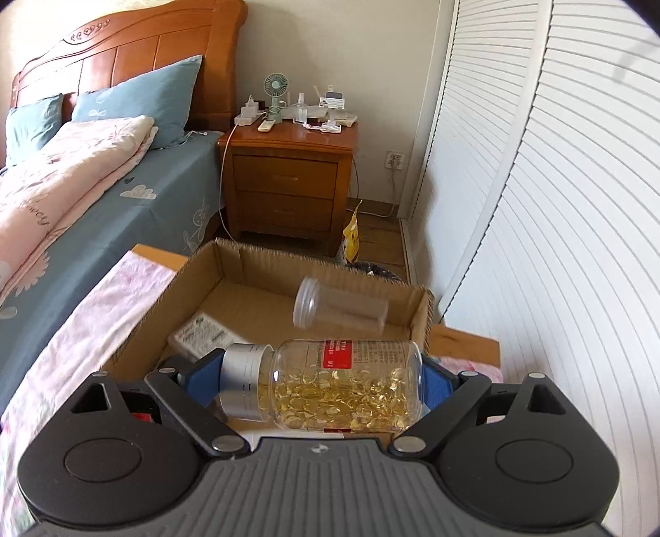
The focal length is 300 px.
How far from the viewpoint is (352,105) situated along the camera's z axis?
46.32 inches

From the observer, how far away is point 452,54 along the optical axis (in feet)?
2.853

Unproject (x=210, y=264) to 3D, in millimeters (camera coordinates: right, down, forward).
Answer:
(-128, -21, 347)

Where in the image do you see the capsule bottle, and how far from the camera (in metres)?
(330, 386), 0.105 metres

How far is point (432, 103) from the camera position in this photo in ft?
3.582

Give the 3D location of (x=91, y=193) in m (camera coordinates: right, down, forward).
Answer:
(-0.665, -0.259, 0.687)

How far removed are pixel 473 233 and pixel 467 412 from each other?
0.685 metres

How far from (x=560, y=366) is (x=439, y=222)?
31.29 inches

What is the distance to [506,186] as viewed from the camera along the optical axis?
0.506 m

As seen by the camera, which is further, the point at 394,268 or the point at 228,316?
the point at 394,268

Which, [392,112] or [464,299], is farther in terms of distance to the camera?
[392,112]

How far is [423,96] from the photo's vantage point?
1.092 m

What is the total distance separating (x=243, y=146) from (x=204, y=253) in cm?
77.8

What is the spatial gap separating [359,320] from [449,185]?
823 millimetres

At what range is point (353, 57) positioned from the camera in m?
1.020

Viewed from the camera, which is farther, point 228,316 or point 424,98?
point 424,98

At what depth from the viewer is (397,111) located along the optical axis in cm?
117.0

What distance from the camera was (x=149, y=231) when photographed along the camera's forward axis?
2.333 feet
